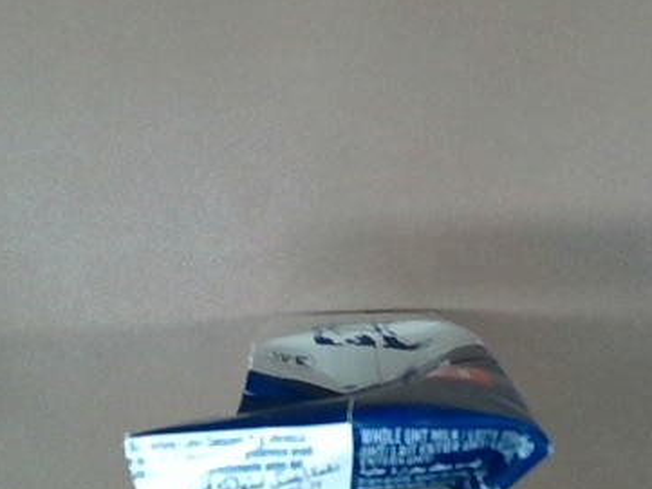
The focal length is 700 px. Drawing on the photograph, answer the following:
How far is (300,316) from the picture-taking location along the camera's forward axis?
30.1cm

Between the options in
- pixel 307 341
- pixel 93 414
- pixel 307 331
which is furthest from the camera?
pixel 93 414

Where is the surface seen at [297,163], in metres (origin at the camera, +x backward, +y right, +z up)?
(-0.301, -0.012, 0.034)

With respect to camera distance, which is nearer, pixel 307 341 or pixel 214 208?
pixel 307 341

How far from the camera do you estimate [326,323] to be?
0.968ft

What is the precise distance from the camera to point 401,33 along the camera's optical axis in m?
0.298

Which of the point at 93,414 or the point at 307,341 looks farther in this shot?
the point at 93,414

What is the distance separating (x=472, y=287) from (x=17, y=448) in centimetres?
21.0

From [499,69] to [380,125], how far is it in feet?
0.183

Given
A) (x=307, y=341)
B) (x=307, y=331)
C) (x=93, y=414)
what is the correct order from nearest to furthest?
1. (x=307, y=341)
2. (x=307, y=331)
3. (x=93, y=414)

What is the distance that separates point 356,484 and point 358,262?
18.3 centimetres

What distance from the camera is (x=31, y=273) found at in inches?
12.11

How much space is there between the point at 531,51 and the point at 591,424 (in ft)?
0.535

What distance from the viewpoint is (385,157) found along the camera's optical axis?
29.9 centimetres

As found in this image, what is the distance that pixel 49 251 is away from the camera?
30.7 cm

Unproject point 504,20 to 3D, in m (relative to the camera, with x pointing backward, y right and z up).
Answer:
(-0.296, 0.076, 0.094)

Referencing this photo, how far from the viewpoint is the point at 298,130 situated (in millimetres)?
301

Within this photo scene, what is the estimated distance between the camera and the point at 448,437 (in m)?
0.120

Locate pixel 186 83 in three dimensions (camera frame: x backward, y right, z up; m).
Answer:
(-0.303, -0.058, 0.067)

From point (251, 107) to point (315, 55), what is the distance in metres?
0.035

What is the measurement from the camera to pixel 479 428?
0.395 feet

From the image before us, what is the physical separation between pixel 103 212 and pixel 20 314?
5.7cm
